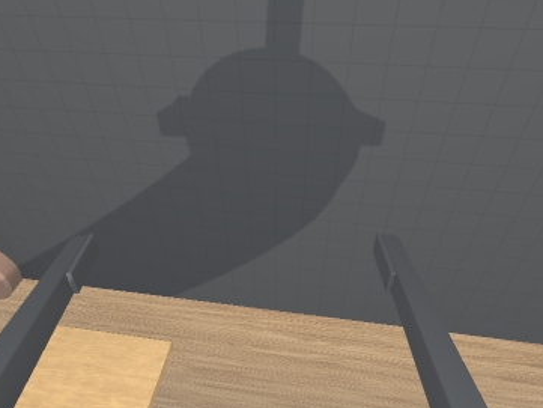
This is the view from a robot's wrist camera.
Prompt: does the gripper need to shift left to line up with point [218, 38]
True or false?
Response: True

Prompt: So how far away from us is point [218, 38] in this picture (inches)?
Response: 8.8

Prompt: How far left or right of the fingertips is point [116, 82] (inches)?
Response: 3.7 left

Prompt: Point [116, 82]: how far in front of the fingers, along the direction the hand points (inches)?
Response: 6.5

